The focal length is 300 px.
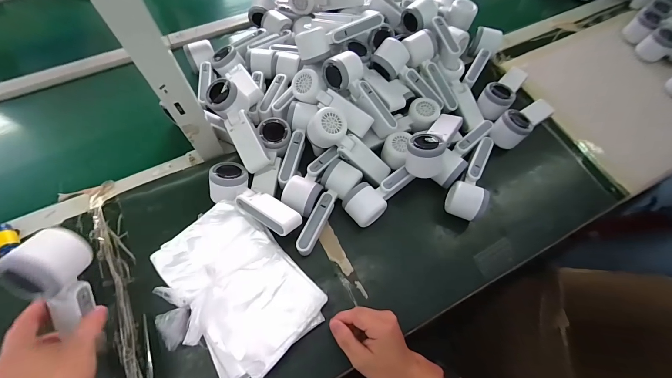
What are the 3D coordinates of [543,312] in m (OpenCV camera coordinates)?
(0.415, 0.246, 0.599)

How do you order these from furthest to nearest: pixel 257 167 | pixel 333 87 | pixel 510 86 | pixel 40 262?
pixel 510 86 → pixel 333 87 → pixel 257 167 → pixel 40 262

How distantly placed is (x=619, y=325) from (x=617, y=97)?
532mm

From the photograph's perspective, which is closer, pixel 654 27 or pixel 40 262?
pixel 40 262

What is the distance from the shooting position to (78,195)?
0.517 metres

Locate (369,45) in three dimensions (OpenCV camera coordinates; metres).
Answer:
(0.068, -0.287, 0.601)

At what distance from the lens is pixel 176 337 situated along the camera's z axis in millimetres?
403

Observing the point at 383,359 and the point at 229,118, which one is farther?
the point at 229,118

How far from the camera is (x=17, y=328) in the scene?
311mm

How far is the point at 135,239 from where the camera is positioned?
477 millimetres

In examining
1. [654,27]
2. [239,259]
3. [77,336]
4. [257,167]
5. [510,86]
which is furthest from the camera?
[654,27]

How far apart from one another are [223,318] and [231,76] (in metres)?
0.435

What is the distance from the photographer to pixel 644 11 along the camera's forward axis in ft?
2.280

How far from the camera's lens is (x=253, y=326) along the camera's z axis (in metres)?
0.397

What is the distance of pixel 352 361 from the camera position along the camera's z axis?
1.235ft

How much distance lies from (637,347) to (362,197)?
0.600 m

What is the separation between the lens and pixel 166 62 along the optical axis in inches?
14.43

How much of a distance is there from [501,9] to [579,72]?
0.944 feet

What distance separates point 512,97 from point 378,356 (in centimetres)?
52.1

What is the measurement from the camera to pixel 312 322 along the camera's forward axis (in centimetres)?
41.3

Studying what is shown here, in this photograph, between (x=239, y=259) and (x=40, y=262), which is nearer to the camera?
(x=40, y=262)

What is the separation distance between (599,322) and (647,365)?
104mm

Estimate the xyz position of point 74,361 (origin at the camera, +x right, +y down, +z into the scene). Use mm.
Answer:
(-267, 176, 307)
